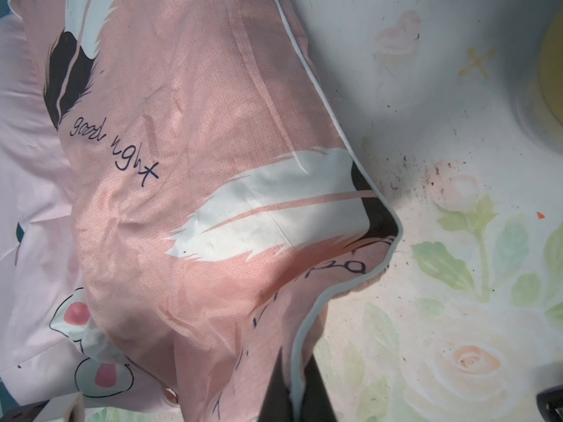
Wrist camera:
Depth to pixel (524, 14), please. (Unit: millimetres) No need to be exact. ~170 mm
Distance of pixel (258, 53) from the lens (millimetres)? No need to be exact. ~190 mm
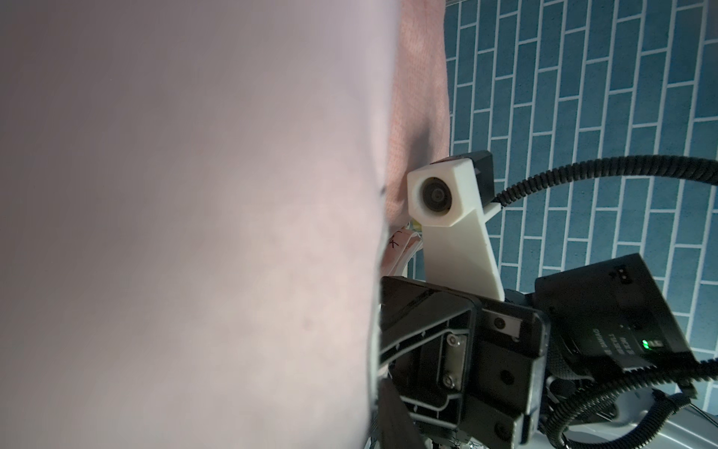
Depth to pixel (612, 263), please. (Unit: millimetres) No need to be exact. ~161 mm
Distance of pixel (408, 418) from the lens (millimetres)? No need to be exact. ~71 mm
